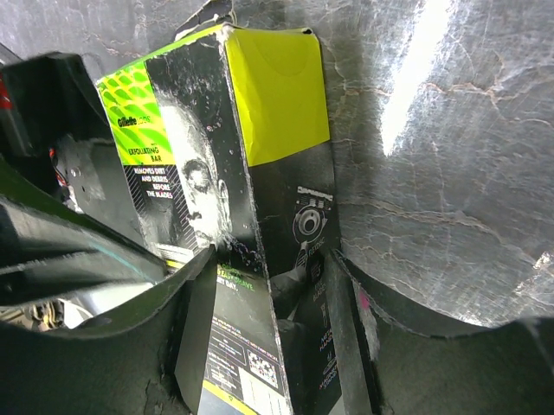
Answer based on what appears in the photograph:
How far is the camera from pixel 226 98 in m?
0.110

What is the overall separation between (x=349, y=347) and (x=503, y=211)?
71 millimetres

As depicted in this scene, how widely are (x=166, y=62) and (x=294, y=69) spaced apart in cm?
4.7

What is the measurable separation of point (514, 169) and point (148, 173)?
0.149m

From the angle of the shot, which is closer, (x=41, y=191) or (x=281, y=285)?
(x=281, y=285)

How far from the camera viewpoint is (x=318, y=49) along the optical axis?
0.135 metres

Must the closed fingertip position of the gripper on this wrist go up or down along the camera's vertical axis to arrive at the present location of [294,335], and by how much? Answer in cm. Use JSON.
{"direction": "down", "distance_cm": 3.2}

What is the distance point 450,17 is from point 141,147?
0.133 metres

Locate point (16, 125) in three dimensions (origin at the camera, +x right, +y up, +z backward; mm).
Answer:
(-145, 46, -187)

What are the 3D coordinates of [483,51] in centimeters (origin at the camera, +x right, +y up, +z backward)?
(6.4, 4.8, -10.3)

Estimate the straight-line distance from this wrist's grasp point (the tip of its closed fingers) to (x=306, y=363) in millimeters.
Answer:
51

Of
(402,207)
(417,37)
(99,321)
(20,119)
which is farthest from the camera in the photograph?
(20,119)

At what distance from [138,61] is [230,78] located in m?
0.053

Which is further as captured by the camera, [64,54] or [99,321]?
[64,54]

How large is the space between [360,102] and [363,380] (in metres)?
0.100

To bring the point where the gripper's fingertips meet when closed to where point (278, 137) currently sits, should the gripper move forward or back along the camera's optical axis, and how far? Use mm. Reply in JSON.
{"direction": "back", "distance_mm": 28}

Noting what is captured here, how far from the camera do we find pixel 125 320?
74 millimetres

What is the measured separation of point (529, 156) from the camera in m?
0.105

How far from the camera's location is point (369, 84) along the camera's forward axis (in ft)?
0.426

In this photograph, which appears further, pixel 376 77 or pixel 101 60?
pixel 101 60

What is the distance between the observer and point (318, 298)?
15.1cm

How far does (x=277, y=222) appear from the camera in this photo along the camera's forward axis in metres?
0.125

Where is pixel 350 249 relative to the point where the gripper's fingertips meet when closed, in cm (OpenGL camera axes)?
(3.8, 0.1, -1.5)

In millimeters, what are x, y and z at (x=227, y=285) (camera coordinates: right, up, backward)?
(-21, -34, -148)

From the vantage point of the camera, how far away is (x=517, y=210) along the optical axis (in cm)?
11.2

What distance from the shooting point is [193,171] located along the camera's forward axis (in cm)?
13.7

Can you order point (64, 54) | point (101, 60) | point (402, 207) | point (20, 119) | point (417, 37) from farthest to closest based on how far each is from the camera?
point (101, 60) → point (64, 54) → point (20, 119) → point (402, 207) → point (417, 37)
